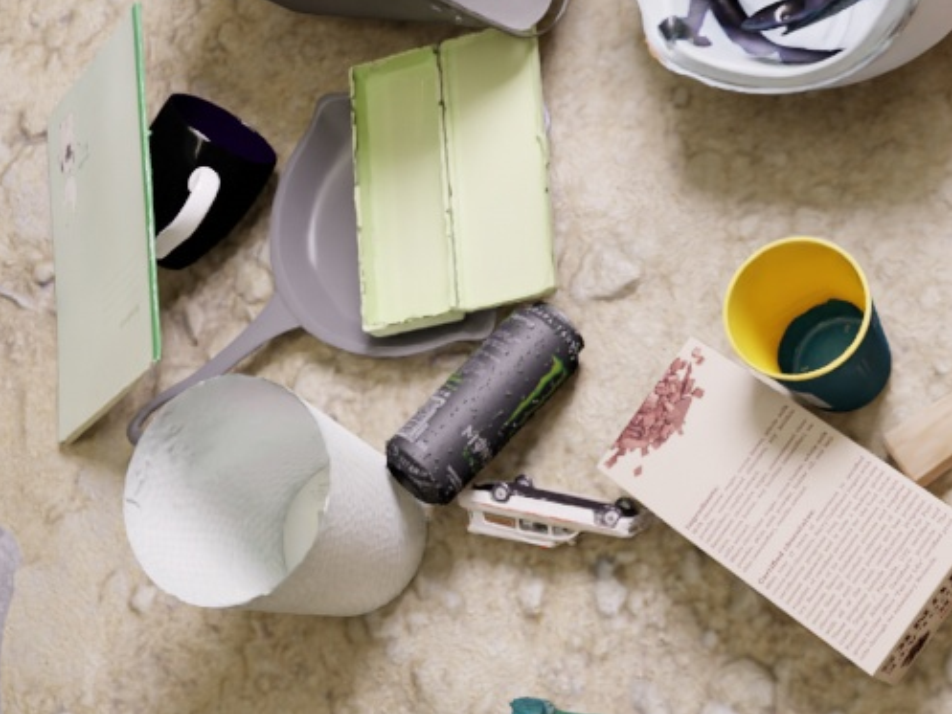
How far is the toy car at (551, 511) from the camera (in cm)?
105.2
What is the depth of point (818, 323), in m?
0.928
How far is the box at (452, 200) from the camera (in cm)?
110.8
